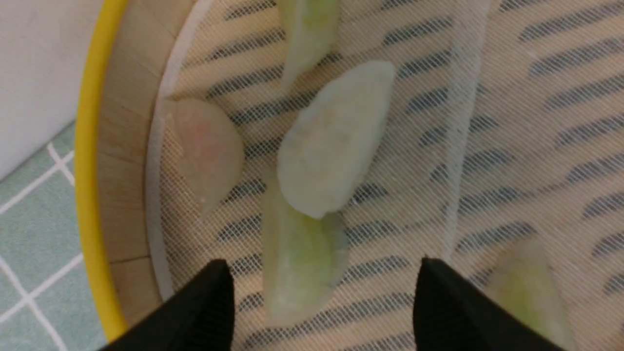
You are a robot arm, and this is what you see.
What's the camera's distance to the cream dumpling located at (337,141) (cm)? 15.3 centimeters
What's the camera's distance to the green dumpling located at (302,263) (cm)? 15.6 centimeters
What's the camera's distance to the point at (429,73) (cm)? 17.1 centimeters
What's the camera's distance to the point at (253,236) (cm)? 15.8 centimeters
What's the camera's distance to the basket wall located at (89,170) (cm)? 12.7 centimeters
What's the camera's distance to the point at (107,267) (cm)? 12.6 centimeters
